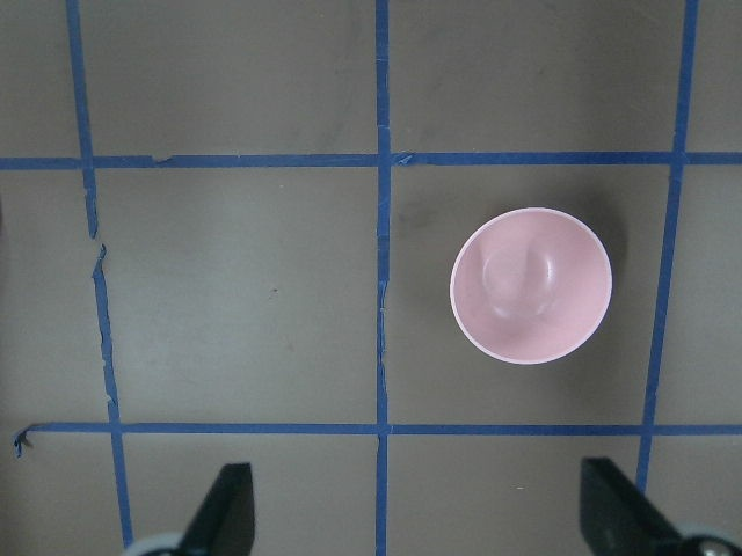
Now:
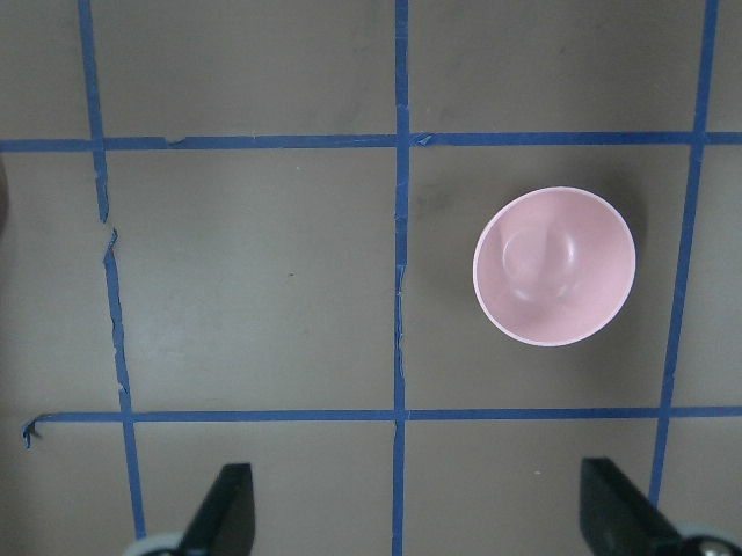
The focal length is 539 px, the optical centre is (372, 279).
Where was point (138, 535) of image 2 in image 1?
[125, 544]
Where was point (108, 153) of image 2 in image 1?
[97, 171]
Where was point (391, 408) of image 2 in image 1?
[374, 422]
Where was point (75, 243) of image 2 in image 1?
[66, 258]
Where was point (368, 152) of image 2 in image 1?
[350, 171]
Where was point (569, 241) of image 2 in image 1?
[548, 260]
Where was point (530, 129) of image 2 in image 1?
[510, 149]
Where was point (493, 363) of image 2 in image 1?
[474, 379]
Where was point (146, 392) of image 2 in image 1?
[134, 403]
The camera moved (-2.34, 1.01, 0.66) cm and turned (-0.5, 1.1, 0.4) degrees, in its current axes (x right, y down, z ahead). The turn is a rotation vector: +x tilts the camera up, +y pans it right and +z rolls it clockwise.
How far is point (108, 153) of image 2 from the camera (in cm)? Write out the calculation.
In image 1: (97, 171)
Lens distortion: small
Corrected for the turn = (97, 171) rotated by (0.5, -1.1, -0.4) degrees = (83, 167)
Shift in x = 83 - 108 = -25 px
Pixels from centre = 83 - 372 = -289 px
Depth = (focal length · move right - pixels from centre · move ahead) / shift = (539 · (-2.34) - (-289) · 0.66) / (-25) = (-1261.26 - (-190.74)) / (-25) = -1070.52 / (-25) = 42.8 cm
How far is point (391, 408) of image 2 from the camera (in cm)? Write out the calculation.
In image 1: (374, 422)
Lens distortion: small
Corrected for the turn = (374, 422) rotated by (0.5, -1.1, -0.4) degrees = (365, 417)
Shift in x = 365 - 391 = -26 px
Pixels from centre = 365 - 372 = -7 px
Depth = (focal length · move right - pixels from centre · move ahead) / shift = (539 · (-2.34) - (-7) · 0.66) / (-26) = (-1261.26 - (-4.62)) / (-26) = -1256.64 / (-26) = 48.3 cm
